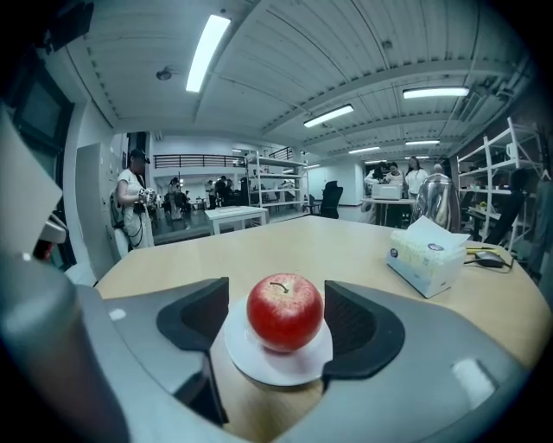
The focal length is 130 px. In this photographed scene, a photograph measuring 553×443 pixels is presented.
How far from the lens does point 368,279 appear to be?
0.661ft

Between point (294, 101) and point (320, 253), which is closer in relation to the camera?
point (320, 253)

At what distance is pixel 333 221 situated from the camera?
0.68 metres

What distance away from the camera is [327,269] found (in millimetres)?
258

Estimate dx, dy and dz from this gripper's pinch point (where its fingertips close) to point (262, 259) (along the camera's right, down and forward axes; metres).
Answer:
(-0.032, 0.055, 0.225)

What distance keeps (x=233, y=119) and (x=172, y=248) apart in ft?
11.50

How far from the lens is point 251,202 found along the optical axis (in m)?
3.78

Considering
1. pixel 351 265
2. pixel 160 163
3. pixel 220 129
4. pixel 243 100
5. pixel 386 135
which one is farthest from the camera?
pixel 160 163

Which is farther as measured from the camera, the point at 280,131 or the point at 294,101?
the point at 280,131

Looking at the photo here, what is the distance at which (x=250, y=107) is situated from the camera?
2.33 m

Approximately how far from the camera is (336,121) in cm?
298.8

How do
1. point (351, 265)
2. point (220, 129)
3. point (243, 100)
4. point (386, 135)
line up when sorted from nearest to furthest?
point (351, 265) < point (243, 100) < point (220, 129) < point (386, 135)

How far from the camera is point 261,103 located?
2224mm

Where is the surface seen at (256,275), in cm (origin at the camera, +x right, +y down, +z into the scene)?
(-4.5, 12.2, 26.0)

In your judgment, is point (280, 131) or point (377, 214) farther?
point (280, 131)

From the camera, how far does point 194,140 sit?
5.61 m

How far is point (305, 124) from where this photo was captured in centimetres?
259.3

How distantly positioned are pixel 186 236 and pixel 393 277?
3174 millimetres

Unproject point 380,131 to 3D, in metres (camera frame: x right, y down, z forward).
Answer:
(3.344, -2.780, 3.122)

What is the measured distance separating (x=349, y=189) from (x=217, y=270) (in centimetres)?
573.4

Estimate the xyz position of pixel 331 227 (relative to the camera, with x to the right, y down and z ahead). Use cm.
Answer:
(24.8, 4.3, 57.4)

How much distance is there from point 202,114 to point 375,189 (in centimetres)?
380.7

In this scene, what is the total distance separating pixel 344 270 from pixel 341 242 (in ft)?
0.52

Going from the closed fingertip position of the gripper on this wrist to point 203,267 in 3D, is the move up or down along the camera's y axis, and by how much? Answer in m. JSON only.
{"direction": "down", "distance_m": 0.073}

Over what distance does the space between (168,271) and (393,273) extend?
521 millimetres

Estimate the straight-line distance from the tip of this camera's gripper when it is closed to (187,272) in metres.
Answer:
0.28

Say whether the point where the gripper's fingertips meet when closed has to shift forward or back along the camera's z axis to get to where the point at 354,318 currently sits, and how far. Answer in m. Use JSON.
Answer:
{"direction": "back", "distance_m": 0.059}
